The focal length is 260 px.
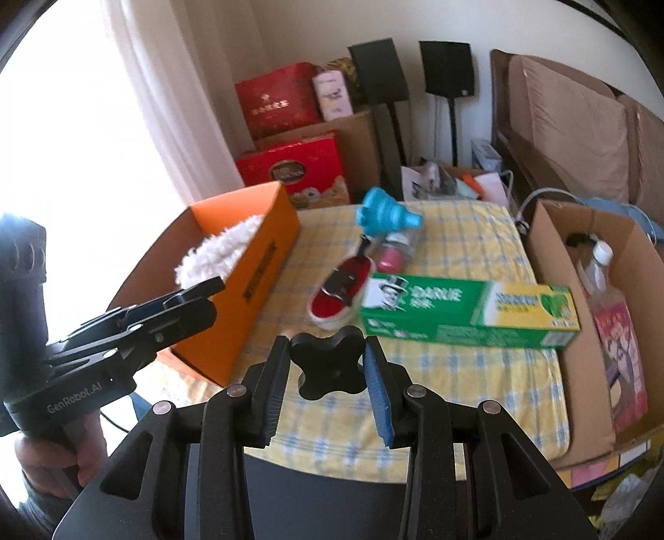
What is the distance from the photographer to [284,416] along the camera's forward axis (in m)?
0.222

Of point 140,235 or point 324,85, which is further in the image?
point 324,85

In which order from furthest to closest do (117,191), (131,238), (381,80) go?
(381,80) > (131,238) > (117,191)

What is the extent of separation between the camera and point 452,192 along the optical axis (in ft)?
2.100

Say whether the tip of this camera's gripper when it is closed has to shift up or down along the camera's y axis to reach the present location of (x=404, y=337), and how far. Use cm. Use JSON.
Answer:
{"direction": "down", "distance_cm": 2.7}

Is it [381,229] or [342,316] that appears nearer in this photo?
[342,316]

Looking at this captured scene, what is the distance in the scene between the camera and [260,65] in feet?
2.350

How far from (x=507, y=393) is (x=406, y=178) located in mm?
675

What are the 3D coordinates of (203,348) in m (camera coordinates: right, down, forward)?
(-0.123, 0.073, 0.227)

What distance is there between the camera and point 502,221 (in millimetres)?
329

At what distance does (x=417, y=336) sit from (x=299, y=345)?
0.546ft

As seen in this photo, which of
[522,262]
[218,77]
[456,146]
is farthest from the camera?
[456,146]

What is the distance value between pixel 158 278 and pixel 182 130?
0.361 metres

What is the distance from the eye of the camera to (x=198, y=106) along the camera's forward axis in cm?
47.0

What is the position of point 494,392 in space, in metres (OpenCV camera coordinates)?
(0.159, 0.110, 0.182)

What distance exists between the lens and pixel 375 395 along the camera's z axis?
85mm

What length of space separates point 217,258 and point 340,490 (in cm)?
33.1

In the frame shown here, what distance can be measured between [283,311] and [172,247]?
0.942 ft

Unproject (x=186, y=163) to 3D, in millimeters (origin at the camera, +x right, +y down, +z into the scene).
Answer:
(-336, -270, 508)

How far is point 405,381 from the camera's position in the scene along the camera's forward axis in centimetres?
8.4

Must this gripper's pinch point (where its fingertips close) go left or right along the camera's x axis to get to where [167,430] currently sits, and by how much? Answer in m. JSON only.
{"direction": "left", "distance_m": 0.048}

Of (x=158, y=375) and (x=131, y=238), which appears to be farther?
(x=131, y=238)

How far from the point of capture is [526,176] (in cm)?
47.6

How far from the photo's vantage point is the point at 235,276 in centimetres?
25.9

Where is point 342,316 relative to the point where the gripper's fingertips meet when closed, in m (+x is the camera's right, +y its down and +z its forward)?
(0.017, 0.007, 0.140)

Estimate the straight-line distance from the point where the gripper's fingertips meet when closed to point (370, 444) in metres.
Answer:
0.130

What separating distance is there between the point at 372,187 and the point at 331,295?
0.649 m
